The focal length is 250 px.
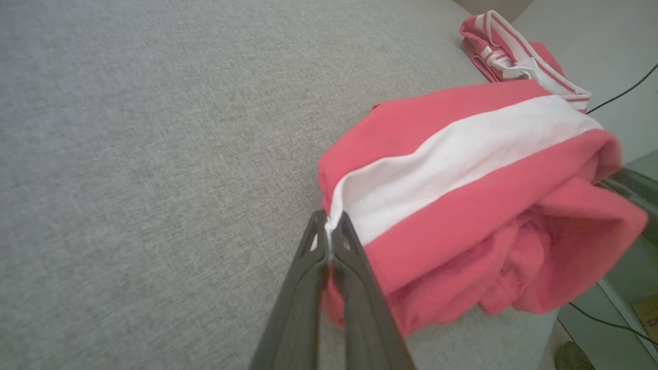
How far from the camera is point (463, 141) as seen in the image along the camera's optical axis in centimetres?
11.4

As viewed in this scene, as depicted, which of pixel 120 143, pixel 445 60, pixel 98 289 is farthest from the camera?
pixel 445 60

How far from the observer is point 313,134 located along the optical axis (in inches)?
5.91

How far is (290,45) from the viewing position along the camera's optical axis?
0.586 feet

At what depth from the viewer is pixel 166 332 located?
88 millimetres

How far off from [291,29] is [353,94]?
73 millimetres

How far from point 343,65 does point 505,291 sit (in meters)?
0.180

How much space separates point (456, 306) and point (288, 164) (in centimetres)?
10.2

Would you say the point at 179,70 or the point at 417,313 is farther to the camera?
the point at 179,70

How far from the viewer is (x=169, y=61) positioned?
13.5cm

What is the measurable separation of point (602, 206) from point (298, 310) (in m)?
0.128

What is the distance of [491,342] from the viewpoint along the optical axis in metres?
0.153

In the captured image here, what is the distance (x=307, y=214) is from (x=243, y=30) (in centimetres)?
13.8

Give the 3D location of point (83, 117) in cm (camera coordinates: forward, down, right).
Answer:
(10.5, -3.5, -10.8)

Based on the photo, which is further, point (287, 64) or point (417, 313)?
point (287, 64)

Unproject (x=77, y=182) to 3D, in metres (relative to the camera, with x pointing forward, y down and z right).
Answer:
(0.095, -0.006, -0.099)

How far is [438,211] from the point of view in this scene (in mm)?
99

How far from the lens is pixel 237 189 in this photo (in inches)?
4.66

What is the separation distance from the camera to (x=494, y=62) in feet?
0.958

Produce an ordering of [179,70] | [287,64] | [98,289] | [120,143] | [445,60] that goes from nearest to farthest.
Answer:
1. [98,289]
2. [120,143]
3. [179,70]
4. [287,64]
5. [445,60]

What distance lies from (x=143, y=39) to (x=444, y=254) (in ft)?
0.615

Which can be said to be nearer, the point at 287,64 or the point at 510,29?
the point at 287,64

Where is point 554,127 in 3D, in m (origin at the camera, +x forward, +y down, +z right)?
(0.122, -0.035, 0.114)
